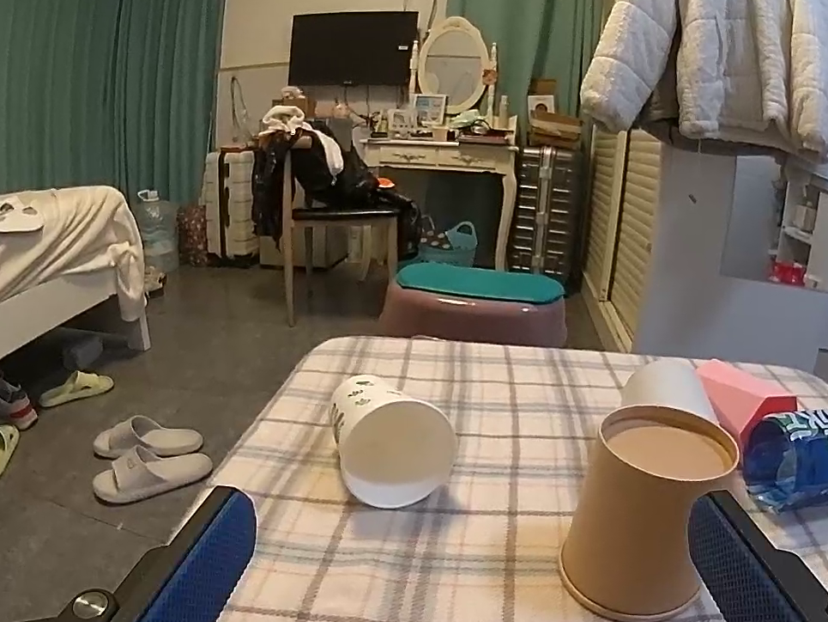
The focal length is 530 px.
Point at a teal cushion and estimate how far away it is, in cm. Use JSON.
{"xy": [420, 276], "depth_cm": 98.4}
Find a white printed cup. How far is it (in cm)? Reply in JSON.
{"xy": [396, 446], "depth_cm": 30.9}
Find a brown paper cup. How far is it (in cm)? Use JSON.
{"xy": [625, 551], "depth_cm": 23.1}
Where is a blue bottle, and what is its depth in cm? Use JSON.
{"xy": [801, 458], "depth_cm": 28.9}
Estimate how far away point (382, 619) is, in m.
0.23
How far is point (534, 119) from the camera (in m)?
2.35
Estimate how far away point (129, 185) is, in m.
3.05
